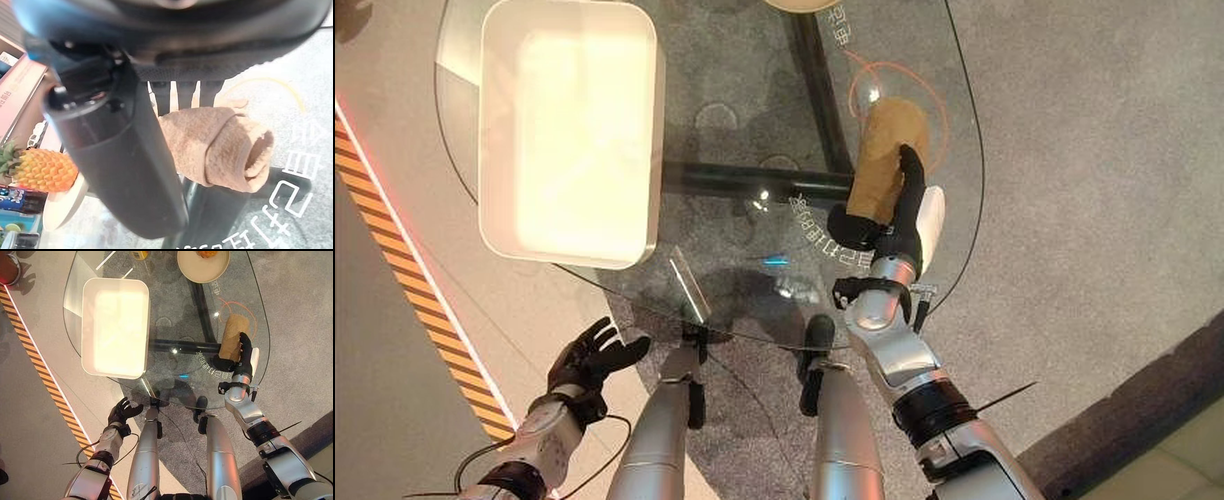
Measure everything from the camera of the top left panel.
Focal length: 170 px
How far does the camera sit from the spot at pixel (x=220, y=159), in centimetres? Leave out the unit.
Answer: 12.5
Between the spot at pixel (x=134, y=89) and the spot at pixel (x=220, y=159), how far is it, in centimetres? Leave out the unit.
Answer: 9.0
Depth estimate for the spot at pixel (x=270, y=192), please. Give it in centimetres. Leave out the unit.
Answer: 15.0
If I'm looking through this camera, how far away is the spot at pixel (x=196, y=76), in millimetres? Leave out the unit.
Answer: 70
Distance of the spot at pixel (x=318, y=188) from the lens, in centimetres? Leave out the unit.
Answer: 12.9
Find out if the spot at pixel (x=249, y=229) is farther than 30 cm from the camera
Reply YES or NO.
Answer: NO.
